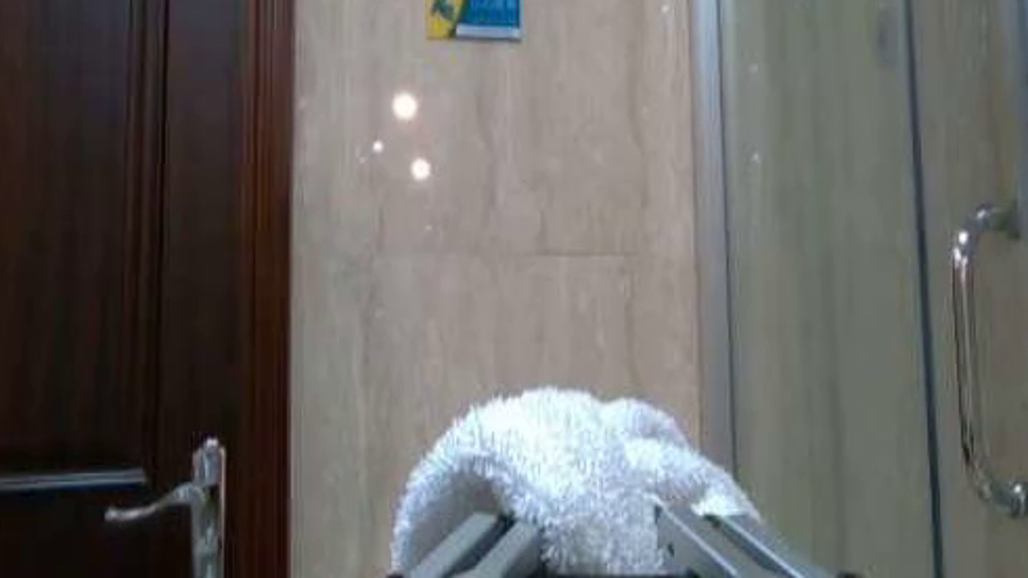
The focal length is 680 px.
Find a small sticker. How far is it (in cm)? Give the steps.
Pixel: (465, 7)
Opposite edges: (426, 7), (520, 7)
Apparent size = 520 - 426 = 94 px
True size ≈ 12.1 cm
Depth = focal length · true size / apparent size = 680 · 12.1 / 94 = 87.5 cm
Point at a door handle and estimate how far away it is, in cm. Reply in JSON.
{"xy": [202, 493], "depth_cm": 85.2}
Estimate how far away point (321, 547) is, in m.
0.794
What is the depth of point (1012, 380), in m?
0.463
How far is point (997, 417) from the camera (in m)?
0.465
